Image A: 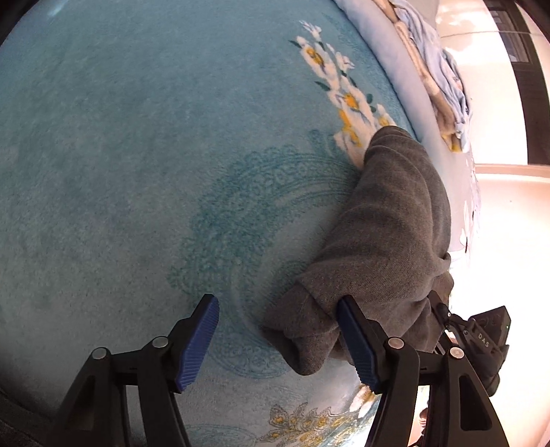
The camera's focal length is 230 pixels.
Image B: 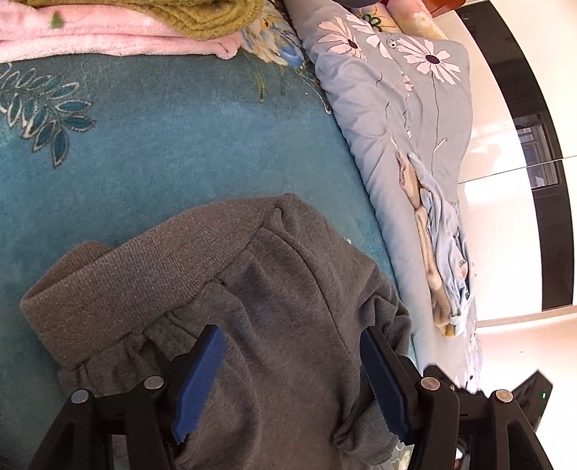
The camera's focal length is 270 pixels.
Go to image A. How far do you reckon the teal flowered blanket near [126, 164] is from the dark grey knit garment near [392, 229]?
15.8 cm
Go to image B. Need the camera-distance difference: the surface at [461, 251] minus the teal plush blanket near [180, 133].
37.3 cm
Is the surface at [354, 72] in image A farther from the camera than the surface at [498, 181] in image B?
No
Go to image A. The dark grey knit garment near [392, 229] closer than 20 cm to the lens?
Yes
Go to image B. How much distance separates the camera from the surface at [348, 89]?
38.7 cm
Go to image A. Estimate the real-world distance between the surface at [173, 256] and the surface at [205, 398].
10.6 cm
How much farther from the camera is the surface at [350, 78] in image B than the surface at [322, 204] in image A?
19.9 cm
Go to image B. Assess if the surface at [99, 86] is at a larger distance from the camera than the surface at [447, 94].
No
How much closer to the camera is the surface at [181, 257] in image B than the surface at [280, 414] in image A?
2.7 cm
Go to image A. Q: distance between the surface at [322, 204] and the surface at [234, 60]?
13.7 cm
